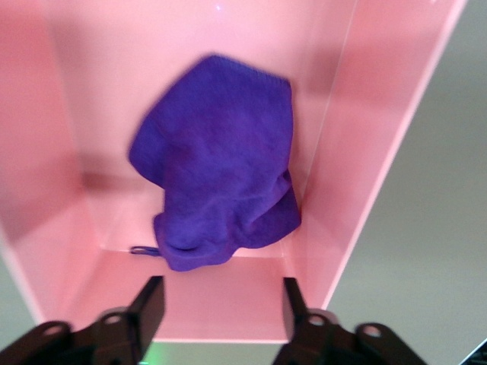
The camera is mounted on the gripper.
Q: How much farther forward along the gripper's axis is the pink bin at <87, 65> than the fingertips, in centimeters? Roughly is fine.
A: Roughly 8 centimeters.
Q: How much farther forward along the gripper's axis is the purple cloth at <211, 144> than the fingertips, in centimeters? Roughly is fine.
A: Roughly 8 centimeters.
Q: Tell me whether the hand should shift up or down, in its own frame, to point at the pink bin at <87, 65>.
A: For pointing at the pink bin at <87, 65>, the required vertical shift in the tool frame is up.
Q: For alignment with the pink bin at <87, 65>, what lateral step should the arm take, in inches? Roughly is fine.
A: Maybe 4 inches left.
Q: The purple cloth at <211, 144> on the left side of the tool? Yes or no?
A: yes
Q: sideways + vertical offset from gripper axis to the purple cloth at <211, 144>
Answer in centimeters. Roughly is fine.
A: The gripper should go 2 centimeters left and 8 centimeters up.
